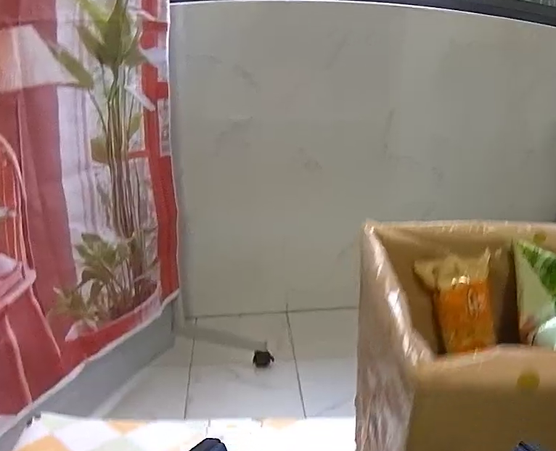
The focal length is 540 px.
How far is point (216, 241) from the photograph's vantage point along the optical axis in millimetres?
1636

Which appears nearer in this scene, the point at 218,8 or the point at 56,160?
the point at 56,160

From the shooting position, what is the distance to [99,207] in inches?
45.71

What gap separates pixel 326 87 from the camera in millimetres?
1541

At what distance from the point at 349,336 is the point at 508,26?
3.574ft

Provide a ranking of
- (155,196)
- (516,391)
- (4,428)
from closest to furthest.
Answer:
(516,391) < (4,428) < (155,196)

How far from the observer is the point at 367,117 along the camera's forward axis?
1576mm

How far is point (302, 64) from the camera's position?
4.971 feet

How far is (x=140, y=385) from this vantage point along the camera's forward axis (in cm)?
135.9

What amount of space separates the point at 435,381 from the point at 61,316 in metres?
1.02

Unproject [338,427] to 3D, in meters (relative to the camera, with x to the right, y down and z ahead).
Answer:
(0.056, 0.194, 0.495)

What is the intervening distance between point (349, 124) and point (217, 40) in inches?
18.03

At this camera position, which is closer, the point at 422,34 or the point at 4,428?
the point at 4,428

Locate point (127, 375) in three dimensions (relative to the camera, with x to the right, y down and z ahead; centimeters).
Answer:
(-40.5, 37.8, 135.0)

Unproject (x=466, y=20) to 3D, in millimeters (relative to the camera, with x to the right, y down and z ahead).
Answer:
(540, -644, 1502)

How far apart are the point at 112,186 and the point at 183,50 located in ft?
1.62

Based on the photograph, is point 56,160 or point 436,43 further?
point 436,43

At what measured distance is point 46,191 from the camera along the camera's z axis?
101.8 centimetres

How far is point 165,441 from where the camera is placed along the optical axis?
0.48 meters

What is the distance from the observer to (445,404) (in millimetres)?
207

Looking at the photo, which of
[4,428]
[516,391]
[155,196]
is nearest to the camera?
[516,391]

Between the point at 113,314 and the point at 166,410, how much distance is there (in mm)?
275

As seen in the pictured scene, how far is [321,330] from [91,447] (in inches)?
46.98
